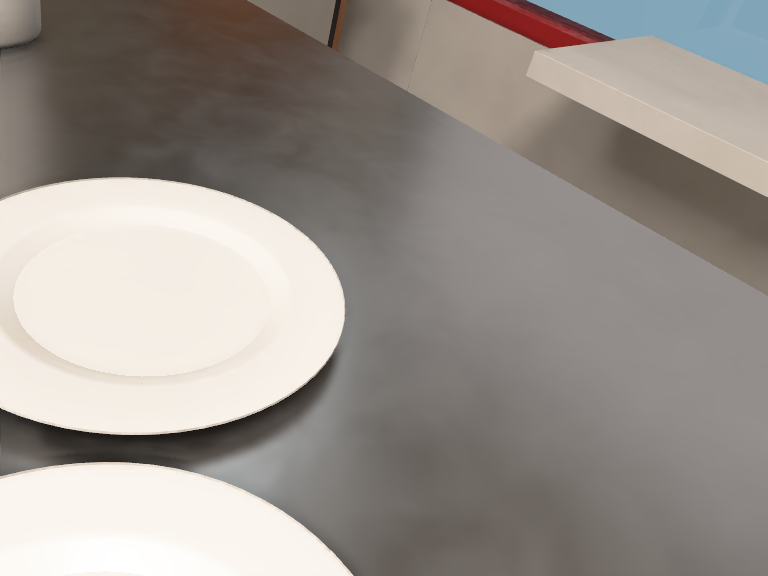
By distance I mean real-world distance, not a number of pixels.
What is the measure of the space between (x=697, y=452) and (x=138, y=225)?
16.74 inches

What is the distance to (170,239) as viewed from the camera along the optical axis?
510mm

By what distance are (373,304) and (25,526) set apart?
0.274m

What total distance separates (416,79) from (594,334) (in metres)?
2.134

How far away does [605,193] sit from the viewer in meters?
2.177

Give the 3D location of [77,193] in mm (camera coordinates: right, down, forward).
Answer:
(-226, -70, 513)

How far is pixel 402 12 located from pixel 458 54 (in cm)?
28.3

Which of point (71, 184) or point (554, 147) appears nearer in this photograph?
point (71, 184)

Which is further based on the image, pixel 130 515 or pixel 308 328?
pixel 308 328

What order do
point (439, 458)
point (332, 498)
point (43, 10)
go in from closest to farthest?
1. point (332, 498)
2. point (439, 458)
3. point (43, 10)

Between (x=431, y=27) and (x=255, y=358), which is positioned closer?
(x=255, y=358)

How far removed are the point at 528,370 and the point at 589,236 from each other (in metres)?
0.243

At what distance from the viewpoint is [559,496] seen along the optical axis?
1.339 feet

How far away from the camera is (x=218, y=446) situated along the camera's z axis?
1.242 feet

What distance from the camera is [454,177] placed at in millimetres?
722

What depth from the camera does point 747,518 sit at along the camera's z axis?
0.430 metres

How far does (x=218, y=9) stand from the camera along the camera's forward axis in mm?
977

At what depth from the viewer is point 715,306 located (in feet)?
2.083

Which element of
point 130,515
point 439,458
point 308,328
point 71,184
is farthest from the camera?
point 71,184

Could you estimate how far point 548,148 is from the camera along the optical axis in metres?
2.261

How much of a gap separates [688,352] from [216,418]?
0.387m

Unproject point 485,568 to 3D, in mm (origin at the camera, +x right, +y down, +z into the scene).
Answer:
(52, 144, 357)

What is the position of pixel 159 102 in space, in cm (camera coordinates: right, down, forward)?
(-22.5, -18.6, 69.8)
